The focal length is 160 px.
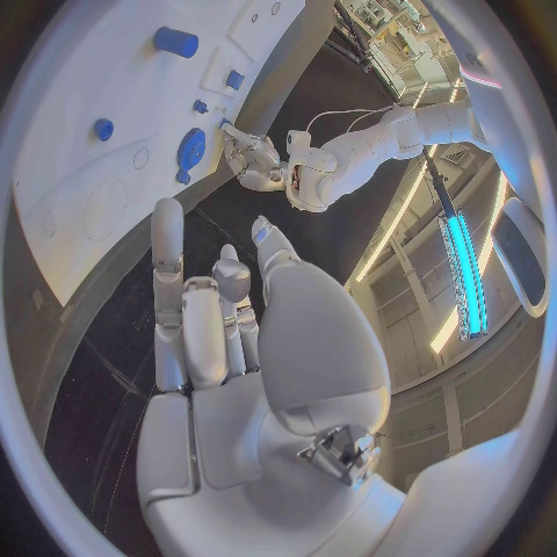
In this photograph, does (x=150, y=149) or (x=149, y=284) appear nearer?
(x=150, y=149)

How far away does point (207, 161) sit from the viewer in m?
0.29

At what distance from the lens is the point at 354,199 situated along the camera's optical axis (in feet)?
3.48

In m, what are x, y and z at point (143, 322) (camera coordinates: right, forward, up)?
(-0.568, 0.535, -0.154)

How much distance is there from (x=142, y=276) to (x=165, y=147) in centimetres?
64.8

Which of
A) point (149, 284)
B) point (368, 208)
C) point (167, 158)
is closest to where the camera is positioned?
point (167, 158)

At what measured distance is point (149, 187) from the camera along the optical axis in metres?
0.17

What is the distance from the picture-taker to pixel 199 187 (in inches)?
13.15

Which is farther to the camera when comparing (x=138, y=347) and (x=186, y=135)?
(x=138, y=347)

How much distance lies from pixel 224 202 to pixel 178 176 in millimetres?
686

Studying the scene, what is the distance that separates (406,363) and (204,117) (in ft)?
9.47

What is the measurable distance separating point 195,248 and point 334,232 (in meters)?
0.98

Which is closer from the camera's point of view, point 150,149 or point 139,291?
point 150,149

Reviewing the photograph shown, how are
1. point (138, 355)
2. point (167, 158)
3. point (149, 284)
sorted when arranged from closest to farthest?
1. point (167, 158)
2. point (138, 355)
3. point (149, 284)

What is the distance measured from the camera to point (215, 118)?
21.5 centimetres

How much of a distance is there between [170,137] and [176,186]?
96mm

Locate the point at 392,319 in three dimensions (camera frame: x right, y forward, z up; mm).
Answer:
(2047, 2180, -572)

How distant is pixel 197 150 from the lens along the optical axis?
20.2 cm

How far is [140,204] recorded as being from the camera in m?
0.17

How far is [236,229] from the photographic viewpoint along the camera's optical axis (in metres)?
0.88

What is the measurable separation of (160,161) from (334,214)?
1.14 meters

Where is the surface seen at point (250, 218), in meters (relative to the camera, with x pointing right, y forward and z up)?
(-0.144, 0.949, 0.298)

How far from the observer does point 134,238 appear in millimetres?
188
